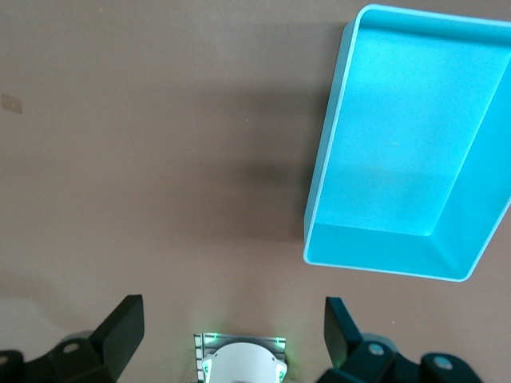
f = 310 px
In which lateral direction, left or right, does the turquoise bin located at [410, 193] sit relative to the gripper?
right
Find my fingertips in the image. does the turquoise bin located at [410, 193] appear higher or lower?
higher
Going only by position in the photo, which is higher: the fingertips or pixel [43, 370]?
the fingertips
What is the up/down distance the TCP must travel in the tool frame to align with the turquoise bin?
up 2.1 cm
